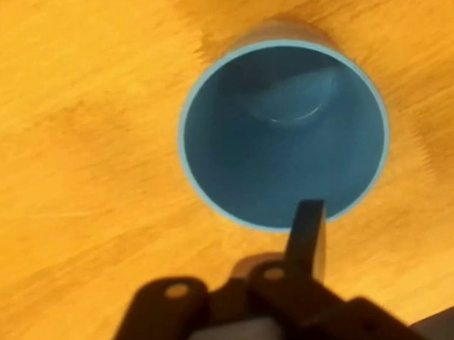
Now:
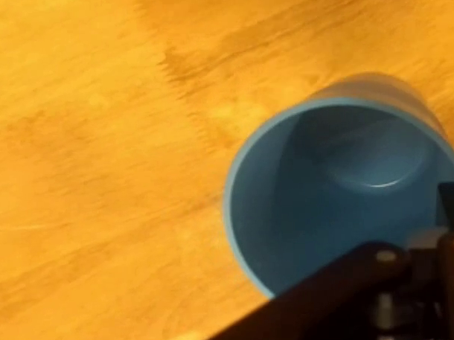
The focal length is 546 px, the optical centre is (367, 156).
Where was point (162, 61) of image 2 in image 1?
[199, 48]
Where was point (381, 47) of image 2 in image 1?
[418, 29]
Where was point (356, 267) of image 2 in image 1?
on the gripper
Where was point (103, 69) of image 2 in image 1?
[140, 58]
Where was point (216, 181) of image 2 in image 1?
hidden
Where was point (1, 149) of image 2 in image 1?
[43, 139]
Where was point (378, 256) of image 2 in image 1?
on the gripper
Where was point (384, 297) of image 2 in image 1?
on the gripper
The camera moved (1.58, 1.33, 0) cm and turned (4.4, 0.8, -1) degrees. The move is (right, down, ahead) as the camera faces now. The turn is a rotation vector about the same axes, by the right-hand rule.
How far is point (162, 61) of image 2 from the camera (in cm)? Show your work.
Match in image 1: (199, 48)
Lens distortion: small
Without the rotation = (199, 48) rotated by (-4.4, -0.8, 1) degrees = (194, 88)
Disparity in x = 194 - 162 = 32 px
Pixels from centre = 194 - 367 = -173 px
Depth = (focal length * move right - pixels from centre * move ahead) / disparity = (546 * 1.58 - (-173) * 0) / 32 = (862.68 - 0) / 32 = 862.68 / 32 = 27.0 cm
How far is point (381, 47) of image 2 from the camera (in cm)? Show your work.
Match in image 1: (418, 29)
Lens distortion: small
Without the rotation = (418, 29) rotated by (-4.4, -0.8, 1) degrees = (411, 73)
Disparity in x = 411 - 381 = 30 px
Pixels from centre = 411 - 367 = 44 px
Depth = (focal length * move right - pixels from centre * move ahead) / disparity = (546 * 1.58 - 44 * 0) / 30 = (862.68 - 0) / 30 = 862.68 / 30 = 28.8 cm
